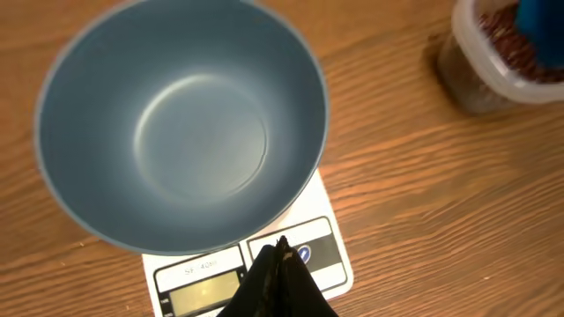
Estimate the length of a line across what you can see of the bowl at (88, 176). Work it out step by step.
Physical span ≈ 16.0 cm
Edge pixels: (36, 127), (327, 127)
Apparent span = 327 - 36 = 291 px
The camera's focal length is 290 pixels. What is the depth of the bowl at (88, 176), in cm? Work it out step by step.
Distance from the camera = focal length * physical span / apparent span = 290 * 16.0 / 291 = 15.9 cm
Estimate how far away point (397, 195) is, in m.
0.262
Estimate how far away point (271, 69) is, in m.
0.209
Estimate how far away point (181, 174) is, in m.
0.218
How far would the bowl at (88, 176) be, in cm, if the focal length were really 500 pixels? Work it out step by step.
Distance from the camera = focal length * physical span / apparent span = 500 * 16.0 / 291 = 27.5 cm
